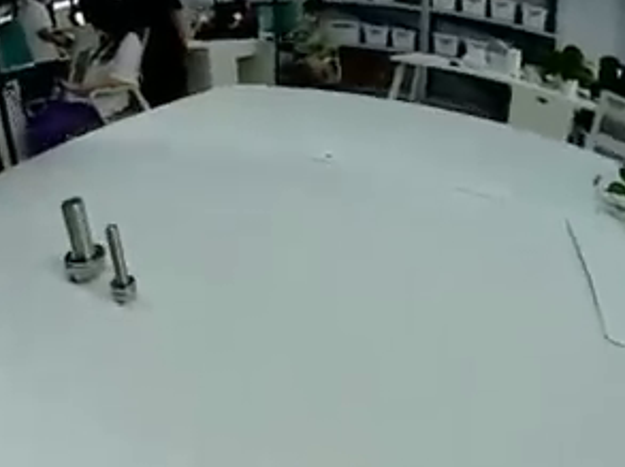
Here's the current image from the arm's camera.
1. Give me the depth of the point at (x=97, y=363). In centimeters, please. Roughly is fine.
25 cm.
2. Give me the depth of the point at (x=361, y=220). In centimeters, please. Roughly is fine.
45 cm.
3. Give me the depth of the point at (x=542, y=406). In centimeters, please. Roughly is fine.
25 cm.
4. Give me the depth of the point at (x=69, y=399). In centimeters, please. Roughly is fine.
22 cm.
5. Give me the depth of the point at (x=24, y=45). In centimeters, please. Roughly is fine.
159 cm.
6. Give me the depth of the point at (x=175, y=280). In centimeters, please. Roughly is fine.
34 cm.
